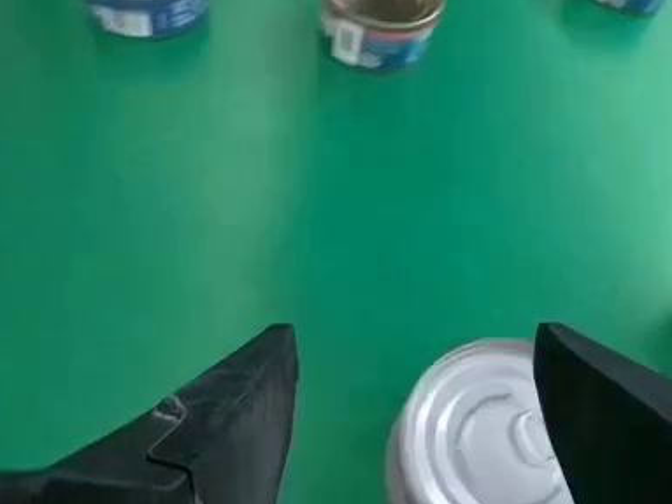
(1) How far sideways, vertically and forward or back is the silver-lidded can seen at (x=492, y=455) from the tool tip?
Options: 1.3 in to the left; 3.5 in down; 3.1 in forward | 1.3 in to the right; 3.5 in up; 3.1 in forward | 1.3 in to the left; 3.5 in up; 3.1 in forward | 1.3 in to the right; 3.5 in down; 3.1 in forward
Solution: 1.3 in to the right; 3.5 in down; 3.1 in forward
